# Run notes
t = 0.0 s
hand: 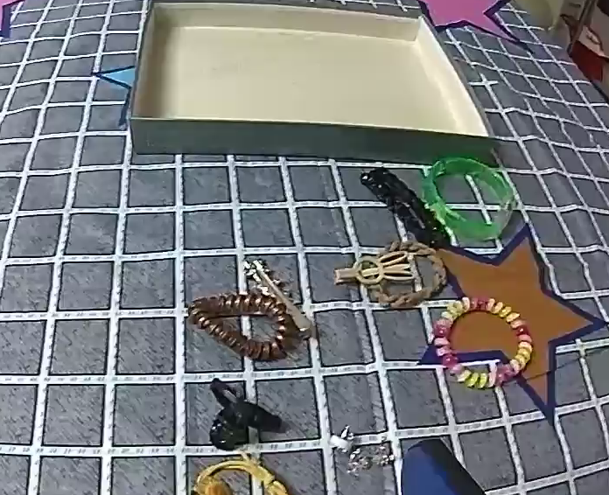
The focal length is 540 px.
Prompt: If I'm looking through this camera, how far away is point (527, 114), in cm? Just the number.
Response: 60.5

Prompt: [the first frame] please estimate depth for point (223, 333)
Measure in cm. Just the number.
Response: 36.4

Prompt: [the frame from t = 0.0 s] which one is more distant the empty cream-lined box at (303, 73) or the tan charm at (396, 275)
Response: empty cream-lined box

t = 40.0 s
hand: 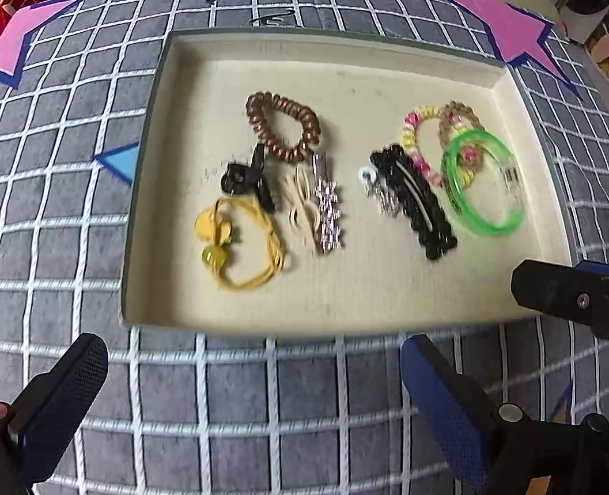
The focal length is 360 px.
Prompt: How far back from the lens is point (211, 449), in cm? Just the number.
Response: 17.2

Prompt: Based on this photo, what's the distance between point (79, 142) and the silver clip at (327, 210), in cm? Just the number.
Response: 18.6

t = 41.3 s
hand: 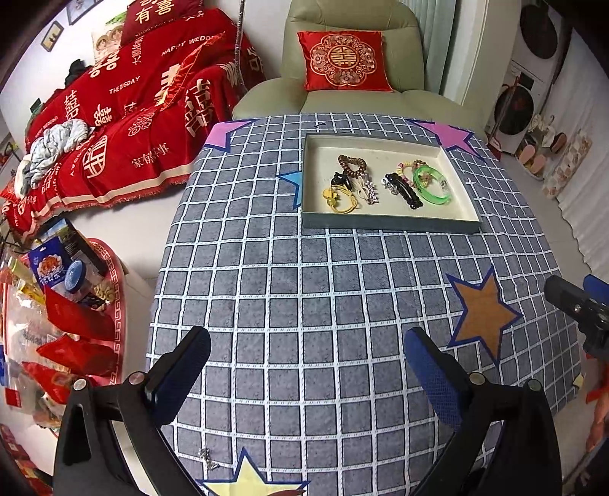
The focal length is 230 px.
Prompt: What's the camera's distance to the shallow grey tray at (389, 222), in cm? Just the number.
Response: 31.6

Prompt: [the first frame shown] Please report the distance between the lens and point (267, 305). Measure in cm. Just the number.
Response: 38.6

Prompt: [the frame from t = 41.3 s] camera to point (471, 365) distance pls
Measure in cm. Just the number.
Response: 22.8

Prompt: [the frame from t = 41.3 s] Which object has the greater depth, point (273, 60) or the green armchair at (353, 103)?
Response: point (273, 60)

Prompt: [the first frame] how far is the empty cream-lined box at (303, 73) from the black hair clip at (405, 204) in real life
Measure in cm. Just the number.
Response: 20.0

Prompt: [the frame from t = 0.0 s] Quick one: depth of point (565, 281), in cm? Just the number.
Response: 45.5

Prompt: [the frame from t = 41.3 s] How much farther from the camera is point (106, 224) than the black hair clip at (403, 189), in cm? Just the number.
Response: 74.1

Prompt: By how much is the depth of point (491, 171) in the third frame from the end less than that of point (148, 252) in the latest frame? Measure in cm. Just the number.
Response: 47.0

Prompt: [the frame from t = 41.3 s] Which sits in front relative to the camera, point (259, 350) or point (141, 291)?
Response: point (259, 350)

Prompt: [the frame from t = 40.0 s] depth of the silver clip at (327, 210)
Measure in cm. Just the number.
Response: 21.6

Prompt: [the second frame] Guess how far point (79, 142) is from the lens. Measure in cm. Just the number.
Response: 21.5

